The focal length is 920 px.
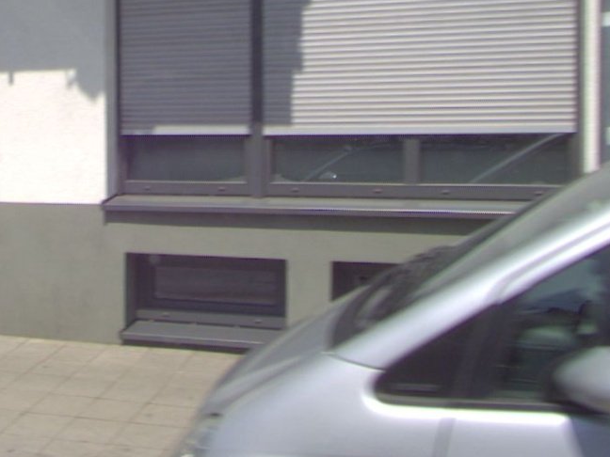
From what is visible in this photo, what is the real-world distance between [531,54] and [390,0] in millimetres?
867

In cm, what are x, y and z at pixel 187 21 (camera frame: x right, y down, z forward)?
(-77, -133, 612)

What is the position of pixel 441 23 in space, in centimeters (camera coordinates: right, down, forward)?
(81, -121, 588)

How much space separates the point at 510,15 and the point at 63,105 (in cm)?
287

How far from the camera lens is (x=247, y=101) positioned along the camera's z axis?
240 inches

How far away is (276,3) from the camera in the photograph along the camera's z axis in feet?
19.7

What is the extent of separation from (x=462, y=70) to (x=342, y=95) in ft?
2.38

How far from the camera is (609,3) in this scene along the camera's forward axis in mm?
5443

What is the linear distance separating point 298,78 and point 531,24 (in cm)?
138

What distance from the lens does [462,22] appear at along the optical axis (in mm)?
5896

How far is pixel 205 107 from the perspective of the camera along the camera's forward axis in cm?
616

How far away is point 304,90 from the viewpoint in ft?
19.8

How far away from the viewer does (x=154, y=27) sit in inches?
243

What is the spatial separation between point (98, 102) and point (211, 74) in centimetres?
79

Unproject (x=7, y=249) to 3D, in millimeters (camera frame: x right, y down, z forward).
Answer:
(-2066, 158, 6249)

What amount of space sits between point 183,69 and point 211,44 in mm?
251

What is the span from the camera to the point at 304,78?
6040 millimetres

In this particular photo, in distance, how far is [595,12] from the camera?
5.61 metres
